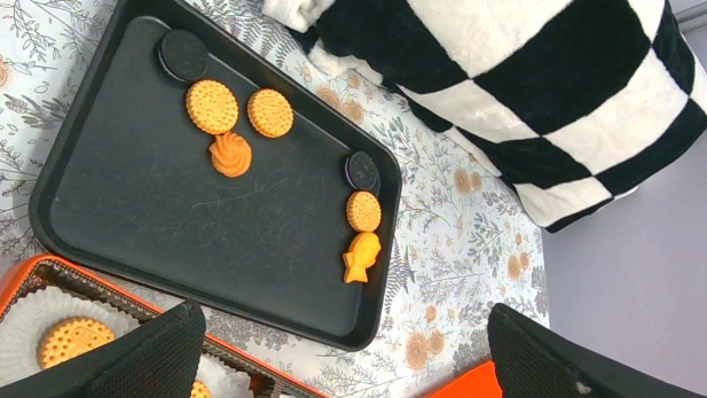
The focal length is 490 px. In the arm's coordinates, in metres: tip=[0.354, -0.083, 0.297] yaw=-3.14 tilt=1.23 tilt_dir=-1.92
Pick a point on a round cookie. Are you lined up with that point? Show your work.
Round cookie: at (77, 335)
Going straight down, the gripper lands at: (81, 331)
Error right in the image: about -0.002 m
Error up in the image: about -0.003 m
Image right, in the arm's axes = (cos(yaw), sin(yaw)) = (cos(-3.14), sin(-3.14)) = (-1.000, -0.002)
Image up, in the arm's axes = (-sin(yaw), cos(yaw)) = (0.002, -1.000)
Move = error right * image right + error up * image up = -0.002 * (-1.000, -0.002) + (-0.003) * (0.002, -1.000) = (0.002, 0.003) m
Target = tip + move = (0.354, -0.083) + (0.002, 0.003) = (0.356, -0.080) m
Distance to move = sqrt(0.002^2 + 0.003^2) = 0.004 m
Lined up (within 0.02 m)? 0.004 < 0.02, so yes
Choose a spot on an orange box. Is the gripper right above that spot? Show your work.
Orange box: at (46, 270)
Going straight down, the gripper lands at: (81, 331)
Error right in the image: about -0.030 m
Error up in the image: about 0.038 m
Image right, in the arm's axes = (cos(yaw), sin(yaw)) = (cos(-3.14), sin(-3.14)) = (-1.000, -0.002)
Image up, in the arm's axes = (-sin(yaw), cos(yaw)) = (0.002, -1.000)
Move = error right * image right + error up * image up = -0.030 * (-1.000, -0.002) + 0.038 * (0.002, -1.000) = (0.030, -0.038) m
Target = tip + move = (0.354, -0.083) + (0.030, -0.038) = (0.384, -0.121) m
Distance to move = sqrt(0.030^2 + (-0.038)^2) = 0.048 m
Lined up (within 0.02 m)? 0.048 >= 0.02, so no
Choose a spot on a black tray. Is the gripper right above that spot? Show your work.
Black tray: at (235, 243)
Going straight down, the gripper lands at: (81, 331)
Error right in the image: about 0.125 m
Error up in the image: about 0.084 m
Image right, in the arm's axes = (cos(yaw), sin(yaw)) = (cos(-3.14), sin(-3.14)) = (-1.000, -0.002)
Image up, in the arm's axes = (-sin(yaw), cos(yaw)) = (0.002, -1.000)
Move = error right * image right + error up * image up = 0.125 * (-1.000, -0.002) + 0.084 * (0.002, -1.000) = (-0.125, -0.084) m
Target = tip + move = (0.354, -0.083) + (-0.125, -0.084) = (0.229, -0.167) m
Distance to move = sqrt((-0.125)^2 + (-0.084)^2) = 0.151 m
Lined up (within 0.02 m)? 0.151 >= 0.02, so no
